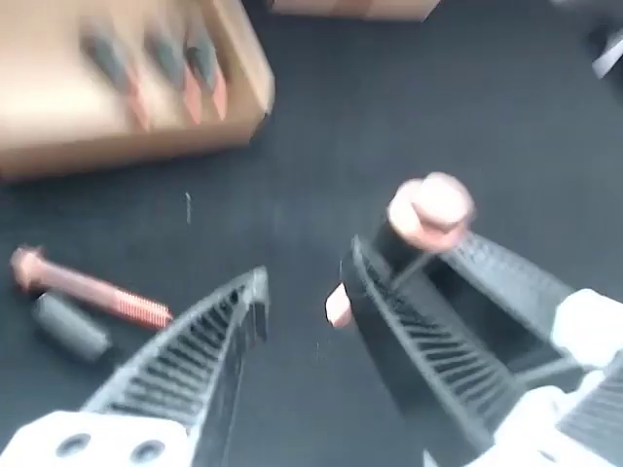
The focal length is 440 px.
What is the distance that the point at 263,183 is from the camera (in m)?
0.294

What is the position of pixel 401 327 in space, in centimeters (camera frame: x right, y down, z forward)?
(2.4, 2.5, 10.8)

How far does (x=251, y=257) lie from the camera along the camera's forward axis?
27.2 centimetres

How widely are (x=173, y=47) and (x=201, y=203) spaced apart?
95 millimetres

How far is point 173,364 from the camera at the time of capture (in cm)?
9.2

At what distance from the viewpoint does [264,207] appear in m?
0.288

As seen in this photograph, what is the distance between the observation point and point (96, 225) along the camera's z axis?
237 millimetres

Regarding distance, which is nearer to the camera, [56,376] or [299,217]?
[56,376]

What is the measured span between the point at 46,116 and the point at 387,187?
0.228 meters

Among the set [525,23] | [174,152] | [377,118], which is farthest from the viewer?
[525,23]

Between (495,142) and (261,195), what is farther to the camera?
(495,142)

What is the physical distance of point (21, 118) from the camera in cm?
21.9

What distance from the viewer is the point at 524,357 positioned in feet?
0.409

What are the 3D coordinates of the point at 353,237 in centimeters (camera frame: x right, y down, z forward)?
(3.6, 0.8, 31.0)

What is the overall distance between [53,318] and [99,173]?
0.081m

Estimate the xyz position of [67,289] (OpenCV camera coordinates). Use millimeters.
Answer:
(-117, 31, 221)

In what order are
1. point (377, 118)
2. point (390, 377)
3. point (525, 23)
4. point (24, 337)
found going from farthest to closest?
point (525, 23), point (377, 118), point (24, 337), point (390, 377)

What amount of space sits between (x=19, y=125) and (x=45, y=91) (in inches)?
0.97

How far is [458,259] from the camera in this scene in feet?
0.432

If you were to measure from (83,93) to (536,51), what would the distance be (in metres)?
0.482

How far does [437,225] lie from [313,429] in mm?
187

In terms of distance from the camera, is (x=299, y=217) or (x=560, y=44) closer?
(x=299, y=217)

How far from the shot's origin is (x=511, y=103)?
1.464 feet
